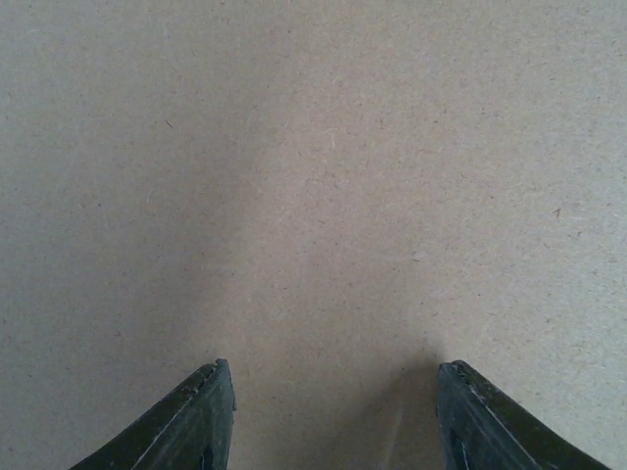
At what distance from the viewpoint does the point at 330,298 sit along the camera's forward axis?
109mm

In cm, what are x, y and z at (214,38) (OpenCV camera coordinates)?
(-2.8, -5.6, 12.1)

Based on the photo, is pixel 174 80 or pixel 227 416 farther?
pixel 174 80

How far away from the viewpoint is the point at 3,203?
122mm

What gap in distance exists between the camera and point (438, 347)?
105mm

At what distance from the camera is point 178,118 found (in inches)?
4.70

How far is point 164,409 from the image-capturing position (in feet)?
0.234

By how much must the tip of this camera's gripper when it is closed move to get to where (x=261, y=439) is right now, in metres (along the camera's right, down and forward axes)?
(-0.018, 0.017, 0.012)

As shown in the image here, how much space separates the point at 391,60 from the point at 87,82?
0.287 feet

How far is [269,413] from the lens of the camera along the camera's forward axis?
0.108 metres

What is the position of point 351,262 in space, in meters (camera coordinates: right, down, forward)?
(0.010, 0.007, 0.110)

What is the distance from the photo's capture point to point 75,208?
4.71 inches

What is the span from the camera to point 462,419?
0.248ft

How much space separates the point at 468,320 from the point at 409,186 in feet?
0.122

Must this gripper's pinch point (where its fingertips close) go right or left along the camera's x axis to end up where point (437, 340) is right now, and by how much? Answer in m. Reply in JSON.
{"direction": "right", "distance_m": 0.027}

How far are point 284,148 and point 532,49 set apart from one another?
0.072 m

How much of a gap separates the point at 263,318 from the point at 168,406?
0.041 m

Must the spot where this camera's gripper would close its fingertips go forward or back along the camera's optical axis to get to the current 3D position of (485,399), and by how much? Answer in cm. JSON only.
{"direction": "back", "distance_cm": 2.5}

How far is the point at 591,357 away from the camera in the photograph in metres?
0.101

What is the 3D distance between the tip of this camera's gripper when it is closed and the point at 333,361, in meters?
0.012

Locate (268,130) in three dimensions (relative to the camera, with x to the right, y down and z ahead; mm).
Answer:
(-12, -29, 116)

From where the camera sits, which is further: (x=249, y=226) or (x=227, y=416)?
(x=249, y=226)

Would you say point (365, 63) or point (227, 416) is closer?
point (227, 416)

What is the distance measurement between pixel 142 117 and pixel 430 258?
89 millimetres

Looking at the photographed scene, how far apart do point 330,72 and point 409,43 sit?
0.075ft
